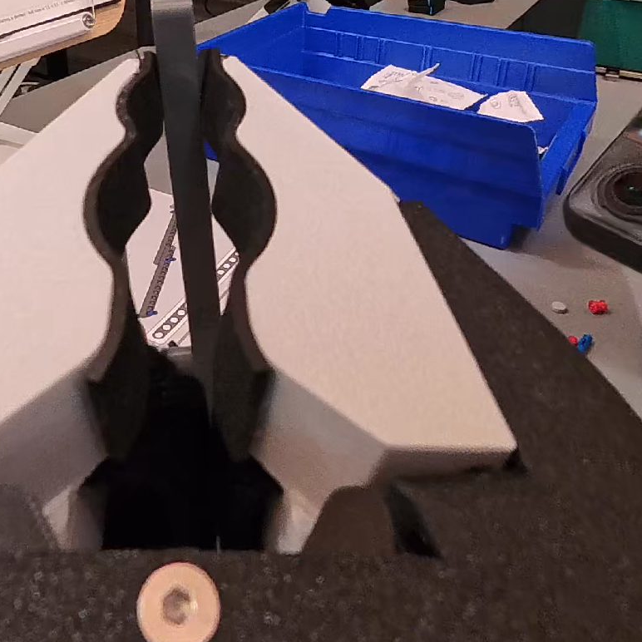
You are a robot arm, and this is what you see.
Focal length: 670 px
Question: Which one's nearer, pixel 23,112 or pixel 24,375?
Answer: Pixel 24,375.

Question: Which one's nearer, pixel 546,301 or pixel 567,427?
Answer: Pixel 567,427.

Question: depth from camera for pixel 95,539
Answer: 9.9 centimetres.

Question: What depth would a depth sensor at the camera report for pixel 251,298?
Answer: 8.1 centimetres.

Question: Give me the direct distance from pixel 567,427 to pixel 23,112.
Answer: 69.6 centimetres.

